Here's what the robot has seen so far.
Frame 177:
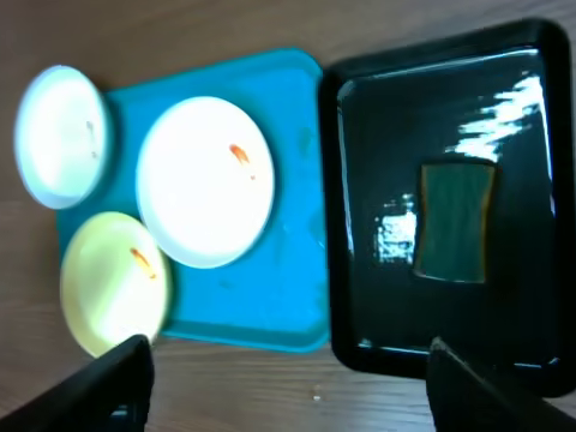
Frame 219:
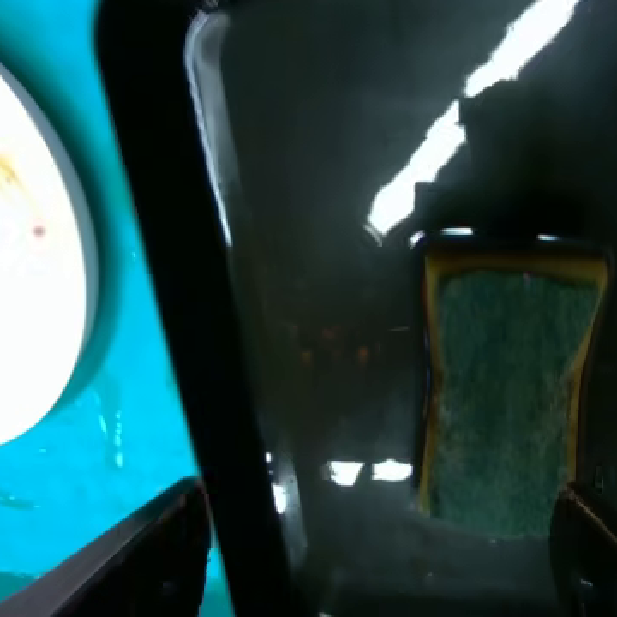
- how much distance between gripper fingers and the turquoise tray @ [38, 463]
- 23.3 centimeters
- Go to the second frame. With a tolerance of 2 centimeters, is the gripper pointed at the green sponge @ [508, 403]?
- no
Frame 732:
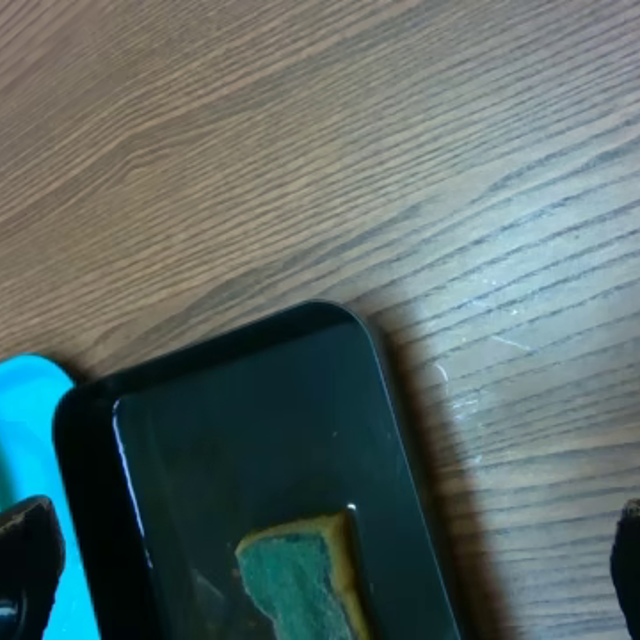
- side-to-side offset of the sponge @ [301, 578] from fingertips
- left 1.5 centimeters
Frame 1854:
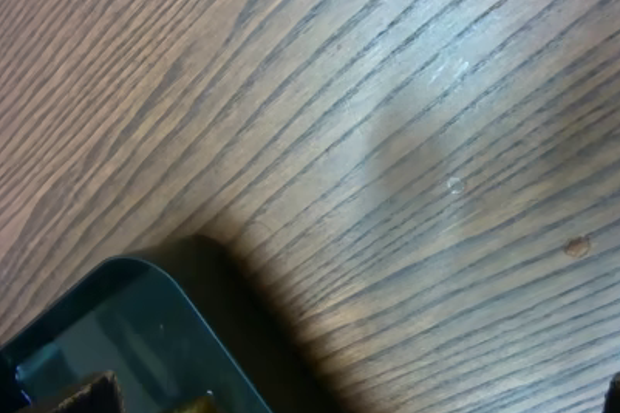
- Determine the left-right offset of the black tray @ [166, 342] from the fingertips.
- left 9.7 centimeters
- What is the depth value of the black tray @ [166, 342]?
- 24.8 centimeters
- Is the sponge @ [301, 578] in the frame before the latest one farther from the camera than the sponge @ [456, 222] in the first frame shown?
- no
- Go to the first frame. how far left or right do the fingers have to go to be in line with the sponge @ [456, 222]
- right 13.3 centimeters
